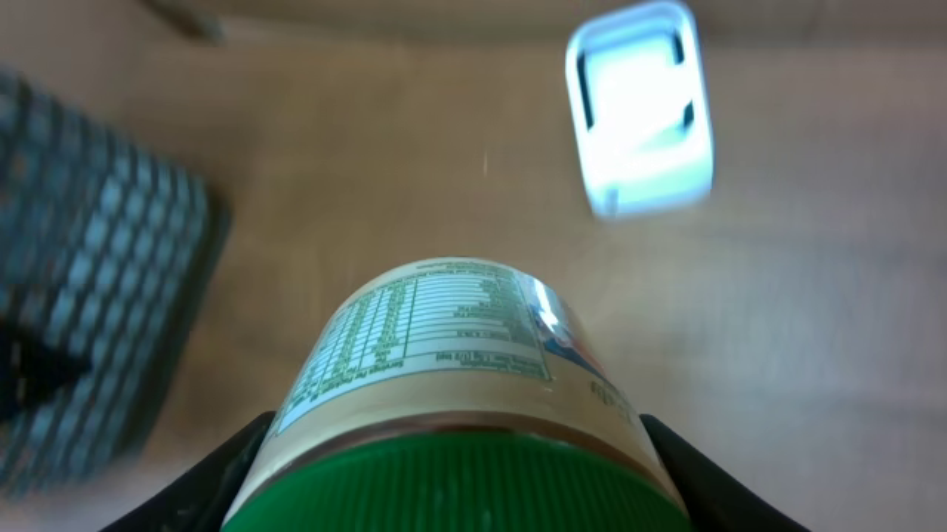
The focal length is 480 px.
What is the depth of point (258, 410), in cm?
49.3
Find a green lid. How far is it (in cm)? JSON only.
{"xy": [465, 481], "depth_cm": 5.7}
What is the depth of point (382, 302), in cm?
9.4
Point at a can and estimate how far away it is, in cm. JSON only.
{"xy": [455, 414], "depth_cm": 6.4}
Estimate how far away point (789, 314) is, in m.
0.334
